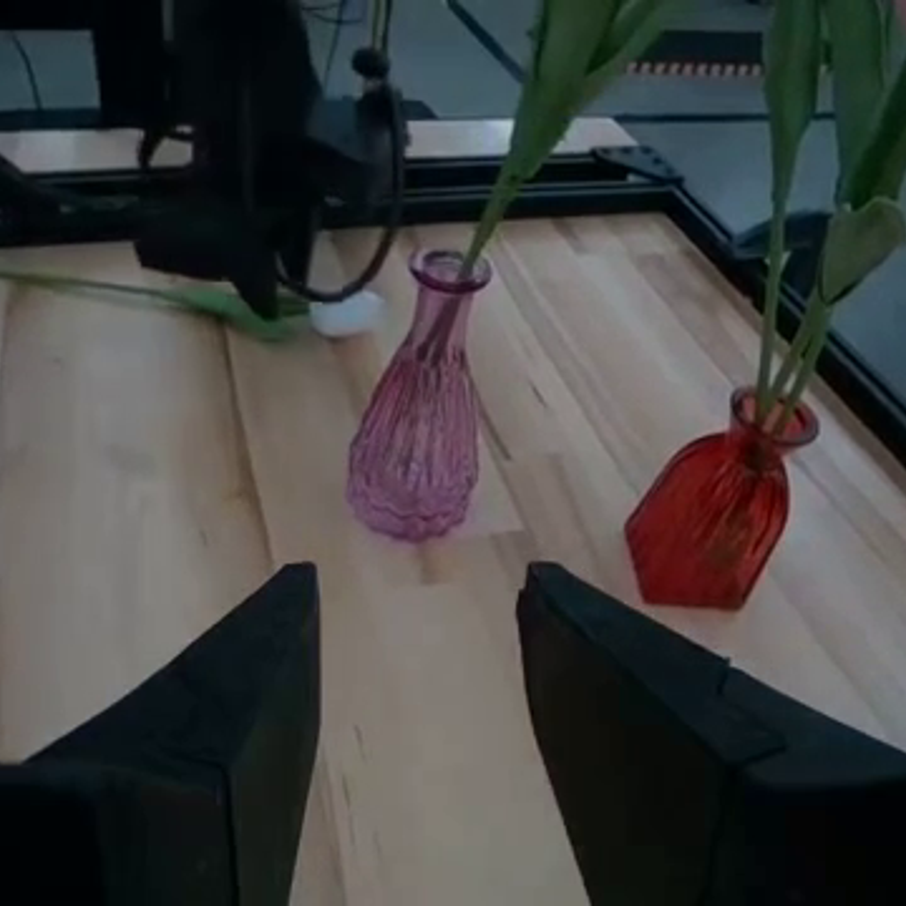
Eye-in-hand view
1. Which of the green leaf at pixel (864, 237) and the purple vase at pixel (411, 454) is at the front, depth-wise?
The green leaf, it seems.
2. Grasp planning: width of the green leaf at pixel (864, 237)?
Roughly 1.8 cm.
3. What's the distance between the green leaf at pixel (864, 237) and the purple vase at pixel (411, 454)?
It comes to 20.8 cm.
